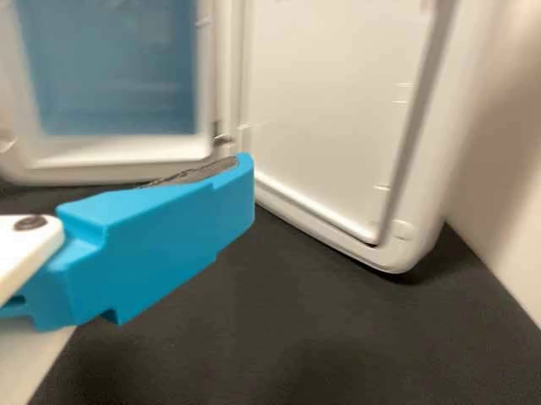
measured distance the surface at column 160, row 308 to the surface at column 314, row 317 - 11.4 cm
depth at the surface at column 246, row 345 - 25.4 cm
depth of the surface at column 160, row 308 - 26.9 cm
